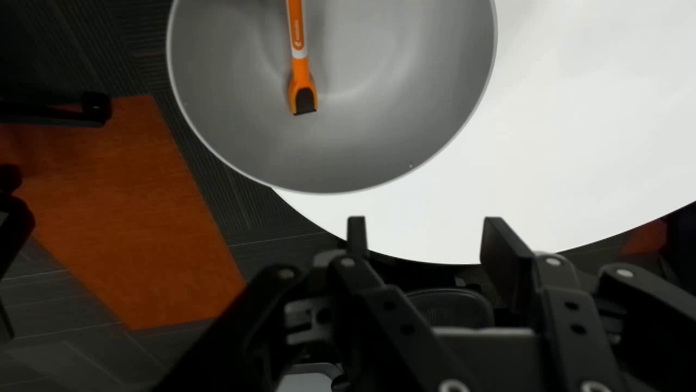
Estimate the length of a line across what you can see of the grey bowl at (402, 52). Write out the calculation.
Real span ≈ 18.8 cm
Opposite edges: (176, 96), (480, 96)
Apparent span = 480 − 176 = 304 px
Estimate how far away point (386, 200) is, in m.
0.409
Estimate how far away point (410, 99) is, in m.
0.303
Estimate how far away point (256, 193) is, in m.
1.397
